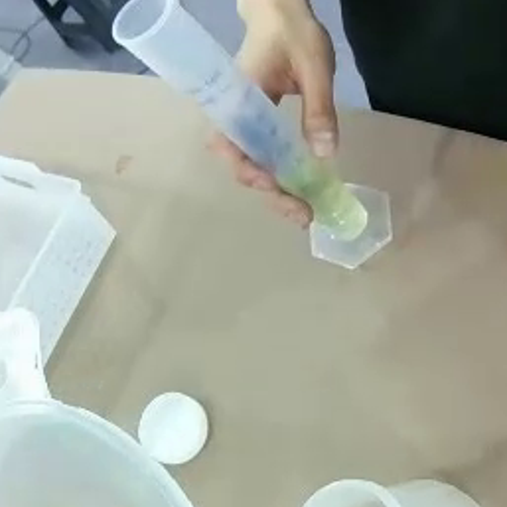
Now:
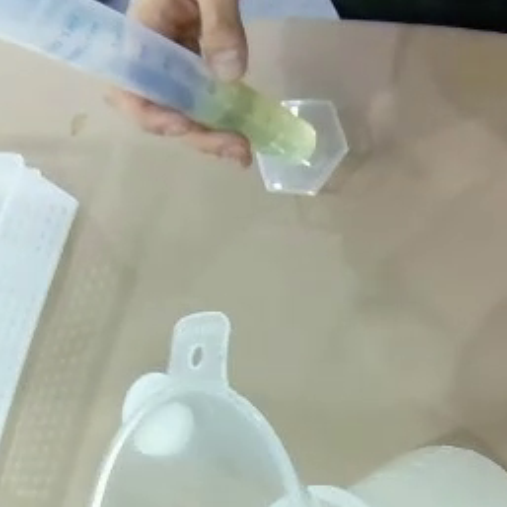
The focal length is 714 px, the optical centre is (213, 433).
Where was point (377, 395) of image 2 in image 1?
[373, 433]
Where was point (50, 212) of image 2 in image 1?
[91, 238]
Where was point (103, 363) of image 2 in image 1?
[122, 378]
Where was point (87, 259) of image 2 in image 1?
[118, 284]
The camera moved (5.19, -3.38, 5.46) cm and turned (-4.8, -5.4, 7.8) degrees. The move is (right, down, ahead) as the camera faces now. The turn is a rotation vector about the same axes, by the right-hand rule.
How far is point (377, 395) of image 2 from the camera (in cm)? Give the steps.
Match in image 1: (373, 433)
Lens distortion: small
Without the rotation = (373, 433) rotated by (4.8, 5.4, -7.8) degrees = (441, 345)
Disparity in x = 441 - 377 = 64 px
Pixels from centre = 441 - 213 = 228 px
Depth = (focal length * move right - pixels from centre * move ahead) / disparity = (714 * 5.19 - 228 * 5.46) / 64 = (3705.66 - 1244.88) / 64 = 2460.78 / 64 = 38.4 cm
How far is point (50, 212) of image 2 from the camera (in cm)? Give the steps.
Match in image 1: (91, 238)
Lens distortion: too large to triangulate
Depth: about 52.7 cm
